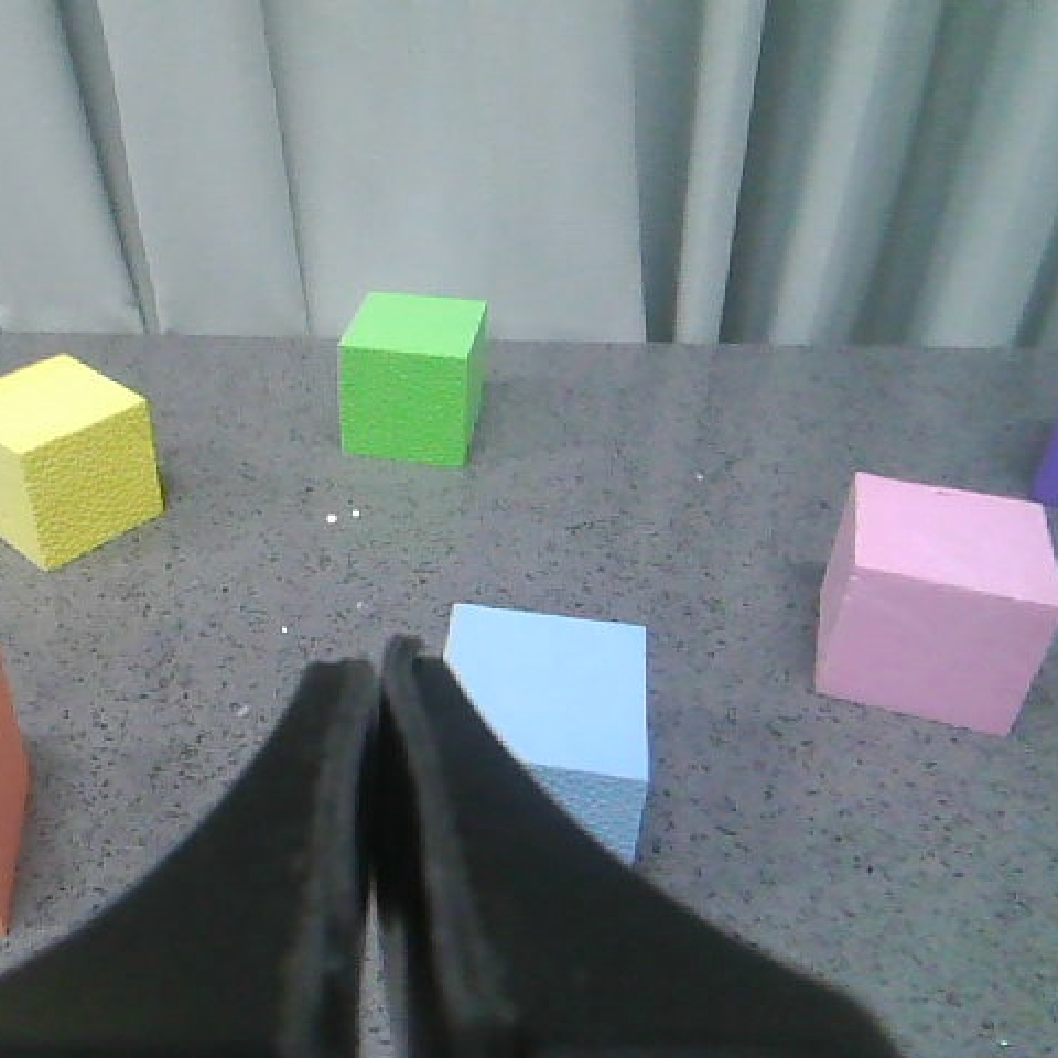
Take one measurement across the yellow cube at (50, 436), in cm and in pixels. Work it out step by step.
Real span ≈ 8.3 cm
Edges: (26, 369), (92, 547)
Span in pixels = √((92 − 26)² + (547 − 369)²) = 190 px
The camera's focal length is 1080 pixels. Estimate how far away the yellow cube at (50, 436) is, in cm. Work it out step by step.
Distance = focal length × real span ÷ span in pixels = 1080 × 8.3 ÷ 190 = 47.2 cm
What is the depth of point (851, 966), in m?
0.307
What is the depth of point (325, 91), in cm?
57.8
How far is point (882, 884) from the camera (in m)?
0.328
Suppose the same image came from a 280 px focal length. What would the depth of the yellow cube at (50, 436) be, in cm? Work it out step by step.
Distance = focal length × real span ÷ span in pixels = 280 × 8.3 ÷ 190 = 12.2 cm
